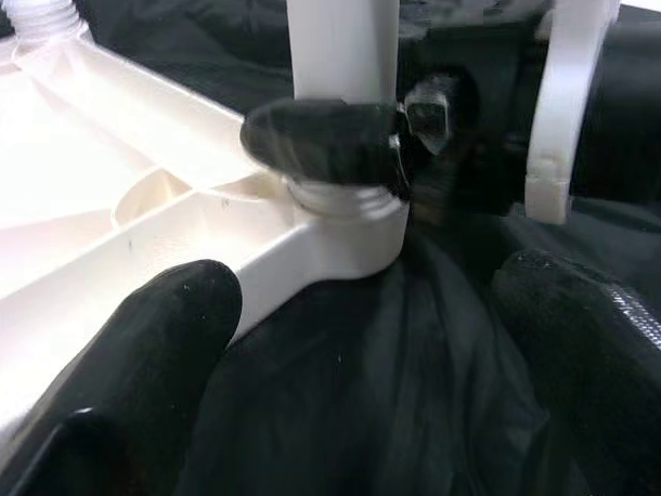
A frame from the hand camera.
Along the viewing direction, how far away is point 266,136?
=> 14.6 cm.
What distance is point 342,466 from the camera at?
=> 13.1 cm.
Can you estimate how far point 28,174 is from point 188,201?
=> 12.5 cm.
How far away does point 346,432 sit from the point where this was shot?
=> 13.7 cm.
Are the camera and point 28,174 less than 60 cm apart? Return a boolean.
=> True
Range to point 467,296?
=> 17.8 cm.
